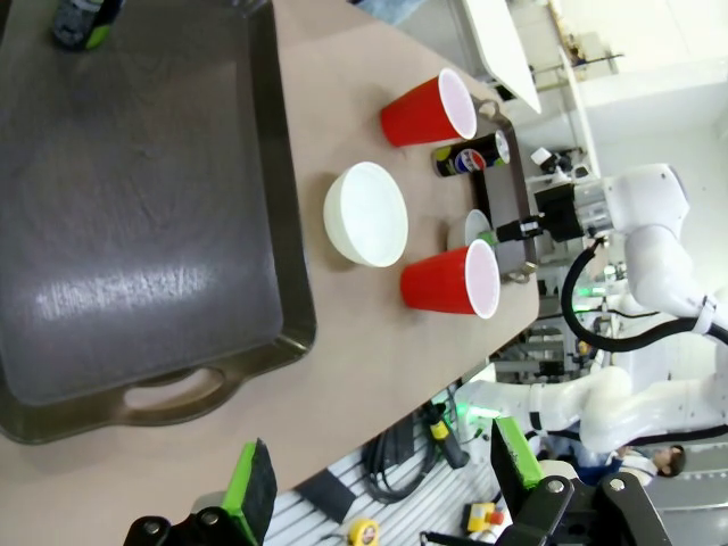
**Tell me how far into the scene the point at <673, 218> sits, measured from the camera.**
40.6 centimeters

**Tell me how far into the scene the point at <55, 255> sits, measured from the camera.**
23.2 centimeters

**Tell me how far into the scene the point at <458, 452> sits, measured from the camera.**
85.1 centimeters

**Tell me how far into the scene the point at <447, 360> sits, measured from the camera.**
62.2 centimeters

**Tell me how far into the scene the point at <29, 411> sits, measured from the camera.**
20.3 centimeters

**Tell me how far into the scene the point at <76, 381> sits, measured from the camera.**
23.6 centimeters

